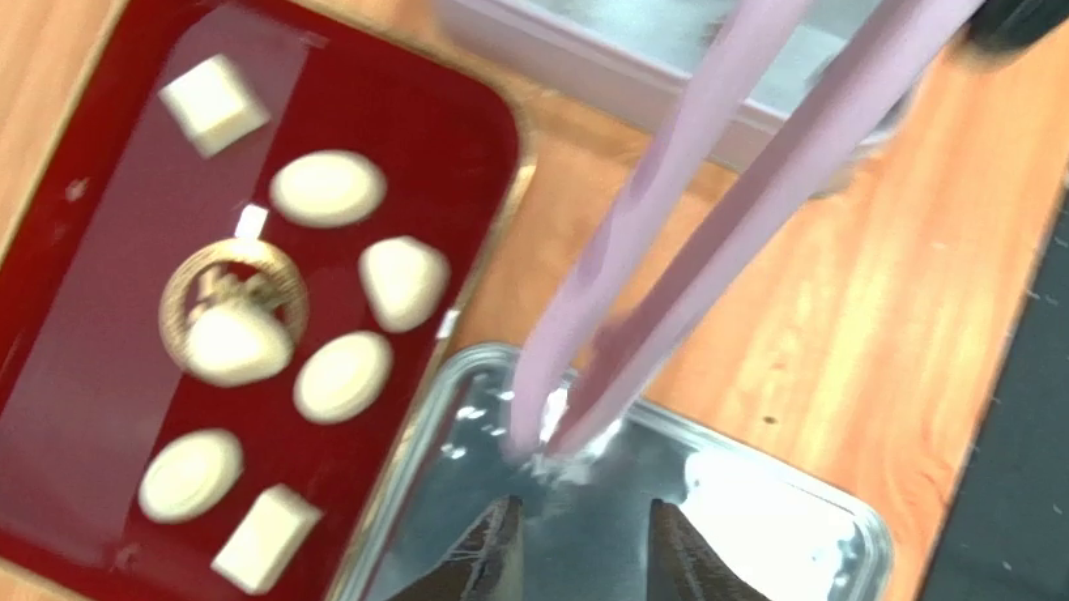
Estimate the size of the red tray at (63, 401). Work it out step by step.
Physical size: about 24.0 cm
Edge pixels: (86, 597), (352, 22)
Size in the image = sqrt((352 - 86)^2 + (597 - 22)^2) = 634 px
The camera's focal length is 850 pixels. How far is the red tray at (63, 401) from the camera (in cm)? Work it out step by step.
Depth = focal length * physical size / size in the image = 850 * 24.0 / 634 = 32.2 cm
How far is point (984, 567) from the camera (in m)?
0.33
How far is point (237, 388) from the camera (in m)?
0.33
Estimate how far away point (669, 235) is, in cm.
33.1
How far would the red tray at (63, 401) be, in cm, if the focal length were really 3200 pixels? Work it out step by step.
Depth = focal length * physical size / size in the image = 3200 * 24.0 / 634 = 121.1 cm
